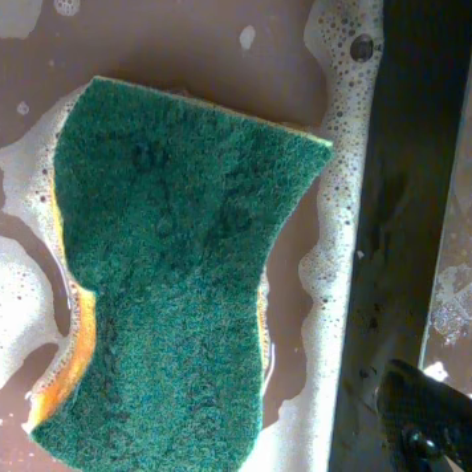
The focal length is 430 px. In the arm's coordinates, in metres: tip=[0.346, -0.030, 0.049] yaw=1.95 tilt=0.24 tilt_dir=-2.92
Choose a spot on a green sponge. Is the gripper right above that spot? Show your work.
Green sponge: at (173, 260)
Where the gripper would land: (167, 337)
Gap right in the picture ≈ 0.001 m
Gap up in the picture ≈ 0.022 m
Picture right, in the arm's axes = (cos(yaw), sin(yaw)) = (cos(1.95), sin(1.95)) = (-0.370, 0.929)
Picture up, in the arm's axes = (-sin(yaw), cos(yaw)) = (-0.929, -0.370)
Move = gap right * picture right + gap up * picture up = 0.001 * (-0.370, 0.929) + 0.022 * (-0.929, -0.370) = (-0.021, -0.007) m
Goal = tip + move = (0.346, -0.030) + (-0.021, -0.007) = (0.325, -0.037) m
Distance to move = sqrt((-0.021)^2 + (-0.007)^2) = 0.022 m
Lined up (within 0.02 m)? 0.022 >= 0.02, so no
